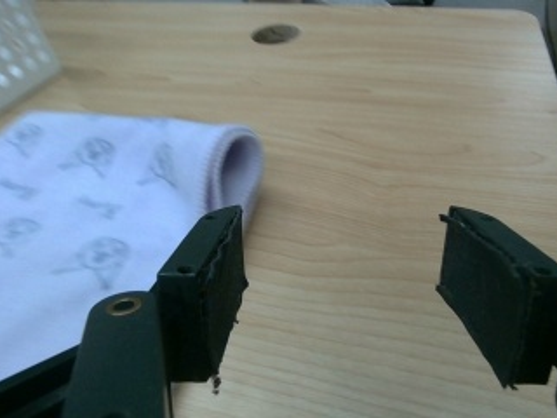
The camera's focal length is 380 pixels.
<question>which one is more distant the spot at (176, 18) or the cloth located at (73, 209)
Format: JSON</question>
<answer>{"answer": "spot at (176, 18)"}</answer>
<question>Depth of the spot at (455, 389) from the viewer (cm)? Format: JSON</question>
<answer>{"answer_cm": 13.5}</answer>
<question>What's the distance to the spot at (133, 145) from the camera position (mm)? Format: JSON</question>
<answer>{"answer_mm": 220}</answer>
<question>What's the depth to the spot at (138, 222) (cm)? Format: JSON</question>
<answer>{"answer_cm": 18.6}</answer>
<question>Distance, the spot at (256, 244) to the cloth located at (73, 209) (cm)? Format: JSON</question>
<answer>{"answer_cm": 9.3}</answer>
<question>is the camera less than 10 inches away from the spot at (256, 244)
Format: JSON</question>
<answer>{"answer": true}</answer>
